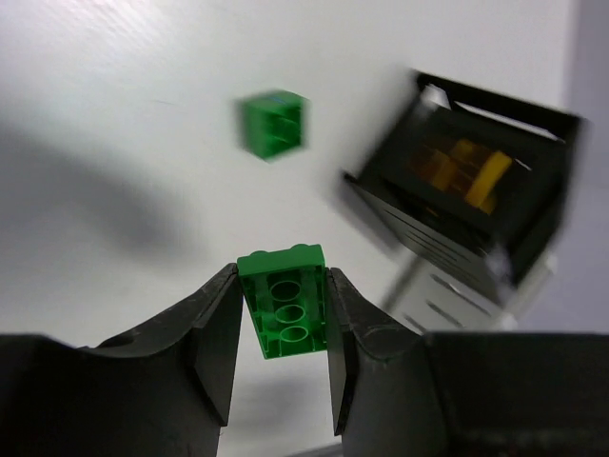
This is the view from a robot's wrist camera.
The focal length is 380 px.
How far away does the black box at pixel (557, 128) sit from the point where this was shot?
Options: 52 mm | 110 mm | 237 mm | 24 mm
237 mm

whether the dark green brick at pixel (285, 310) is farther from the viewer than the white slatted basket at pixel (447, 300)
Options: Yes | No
No

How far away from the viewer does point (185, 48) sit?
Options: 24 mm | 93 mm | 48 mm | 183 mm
183 mm

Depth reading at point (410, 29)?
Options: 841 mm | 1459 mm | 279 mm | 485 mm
279 mm

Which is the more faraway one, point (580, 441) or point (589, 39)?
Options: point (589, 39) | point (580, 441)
point (589, 39)

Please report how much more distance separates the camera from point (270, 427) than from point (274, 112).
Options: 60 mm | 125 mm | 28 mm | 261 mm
261 mm

